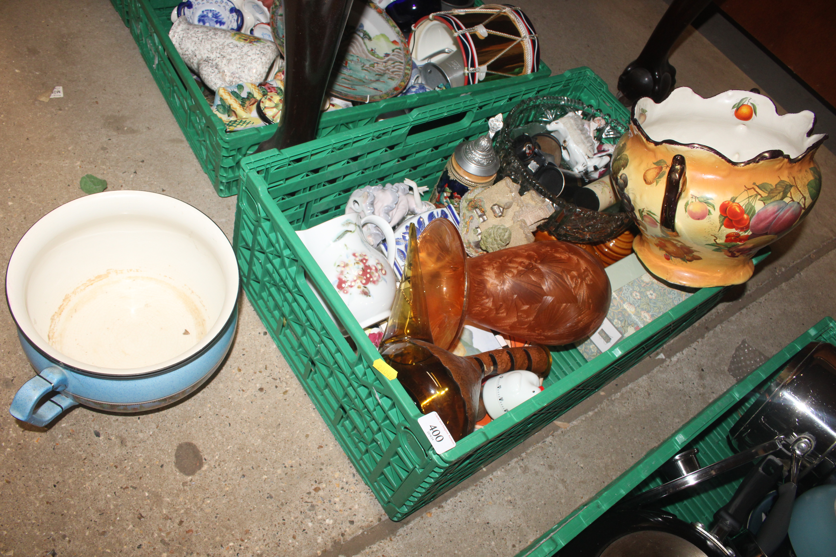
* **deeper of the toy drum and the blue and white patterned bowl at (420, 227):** toy drum
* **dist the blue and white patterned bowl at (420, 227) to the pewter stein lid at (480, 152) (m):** 0.118
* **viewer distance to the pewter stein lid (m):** 0.794
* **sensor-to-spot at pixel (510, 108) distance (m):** 0.893
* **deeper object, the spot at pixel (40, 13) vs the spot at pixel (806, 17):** spot at pixel (806, 17)
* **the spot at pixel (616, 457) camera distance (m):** 0.874
